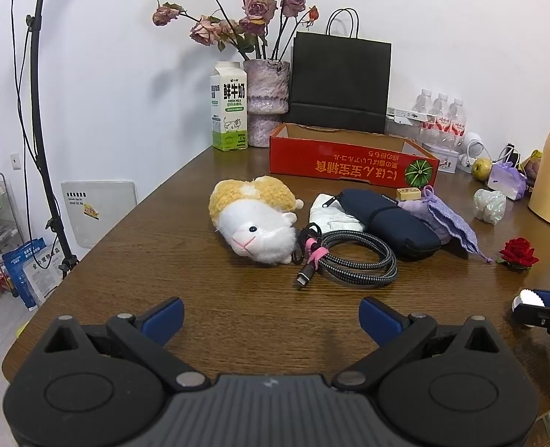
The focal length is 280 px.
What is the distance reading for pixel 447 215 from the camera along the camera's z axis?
27.1 cm

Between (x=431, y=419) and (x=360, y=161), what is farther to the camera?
(x=360, y=161)

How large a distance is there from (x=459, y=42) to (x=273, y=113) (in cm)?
67.9

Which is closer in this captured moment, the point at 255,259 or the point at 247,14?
the point at 255,259

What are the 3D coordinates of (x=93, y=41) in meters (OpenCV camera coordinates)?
(-0.654, -0.672, 0.665)

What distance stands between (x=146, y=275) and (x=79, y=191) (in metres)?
1.016

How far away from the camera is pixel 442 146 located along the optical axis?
69.3 cm

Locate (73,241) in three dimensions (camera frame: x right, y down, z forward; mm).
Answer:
(-987, 82, 1077)

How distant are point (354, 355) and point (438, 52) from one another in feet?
2.953

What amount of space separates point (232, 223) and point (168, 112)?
2.368 ft

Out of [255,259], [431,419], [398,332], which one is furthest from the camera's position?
[255,259]

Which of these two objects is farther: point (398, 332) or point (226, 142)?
point (226, 142)

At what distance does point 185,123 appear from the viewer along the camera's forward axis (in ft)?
2.656

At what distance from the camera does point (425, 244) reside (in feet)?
0.852

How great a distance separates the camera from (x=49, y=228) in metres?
1.036

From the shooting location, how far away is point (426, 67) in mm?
653

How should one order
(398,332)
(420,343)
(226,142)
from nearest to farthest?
(420,343) < (398,332) < (226,142)

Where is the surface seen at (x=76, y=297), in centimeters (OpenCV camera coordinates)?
(-18.3, 6.7, 19.7)

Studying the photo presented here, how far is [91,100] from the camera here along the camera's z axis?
776mm

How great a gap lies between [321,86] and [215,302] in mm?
614

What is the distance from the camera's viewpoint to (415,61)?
652 mm

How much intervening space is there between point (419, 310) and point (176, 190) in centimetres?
38.8

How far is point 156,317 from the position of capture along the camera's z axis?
10.5cm
